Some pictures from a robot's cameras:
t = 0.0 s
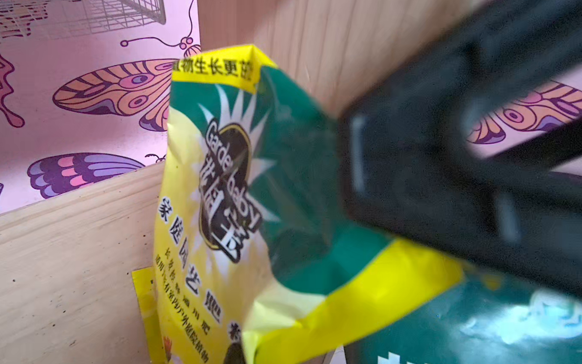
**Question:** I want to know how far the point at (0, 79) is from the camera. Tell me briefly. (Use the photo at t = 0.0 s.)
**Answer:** Looks like 294mm.

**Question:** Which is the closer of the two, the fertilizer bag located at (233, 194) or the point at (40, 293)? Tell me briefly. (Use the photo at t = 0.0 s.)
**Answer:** Should be the fertilizer bag located at (233, 194).

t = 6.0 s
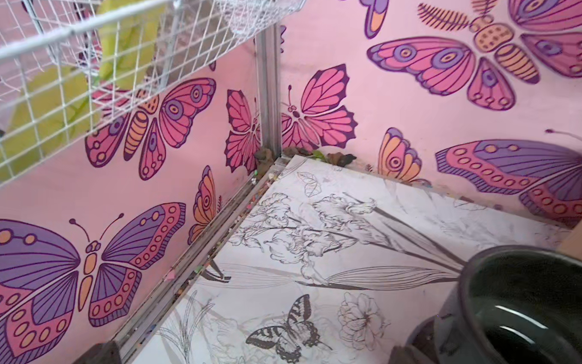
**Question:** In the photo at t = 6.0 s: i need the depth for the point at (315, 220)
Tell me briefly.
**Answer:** 452mm or so.

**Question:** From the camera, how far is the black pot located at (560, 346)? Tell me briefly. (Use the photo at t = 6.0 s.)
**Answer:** Close to 189mm.

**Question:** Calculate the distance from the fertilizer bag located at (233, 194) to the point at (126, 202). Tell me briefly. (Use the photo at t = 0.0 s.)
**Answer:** Best guess: 172mm.

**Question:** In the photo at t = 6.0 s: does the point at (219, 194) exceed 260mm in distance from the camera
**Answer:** yes

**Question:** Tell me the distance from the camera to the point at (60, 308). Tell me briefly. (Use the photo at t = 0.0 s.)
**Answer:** That's 152mm.

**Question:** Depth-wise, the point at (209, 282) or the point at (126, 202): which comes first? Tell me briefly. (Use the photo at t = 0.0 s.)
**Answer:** That's the point at (209, 282).

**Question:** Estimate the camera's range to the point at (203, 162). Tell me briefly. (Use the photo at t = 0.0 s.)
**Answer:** 114mm from the camera.

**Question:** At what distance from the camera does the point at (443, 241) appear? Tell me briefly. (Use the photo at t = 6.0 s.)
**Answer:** It's roughly 424mm from the lens.

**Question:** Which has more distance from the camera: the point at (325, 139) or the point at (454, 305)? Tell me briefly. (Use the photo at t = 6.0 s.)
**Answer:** That's the point at (325, 139).

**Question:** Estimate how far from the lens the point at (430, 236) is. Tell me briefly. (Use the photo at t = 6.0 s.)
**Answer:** About 429mm.

